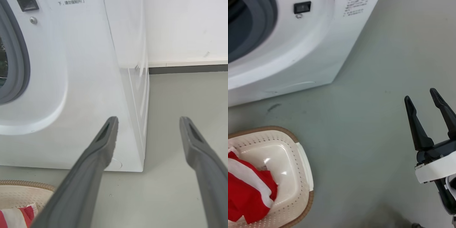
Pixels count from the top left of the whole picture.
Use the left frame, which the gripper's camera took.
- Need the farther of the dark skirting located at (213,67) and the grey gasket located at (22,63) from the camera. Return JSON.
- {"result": "dark skirting"}
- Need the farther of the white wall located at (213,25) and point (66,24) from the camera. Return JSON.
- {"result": "white wall located at (213,25)"}
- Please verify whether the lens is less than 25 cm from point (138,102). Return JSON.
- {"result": false}
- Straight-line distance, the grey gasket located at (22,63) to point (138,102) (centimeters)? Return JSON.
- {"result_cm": 24.4}
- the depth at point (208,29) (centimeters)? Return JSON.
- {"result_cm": 64.1}
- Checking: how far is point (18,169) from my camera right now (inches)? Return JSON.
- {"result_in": 25.4}
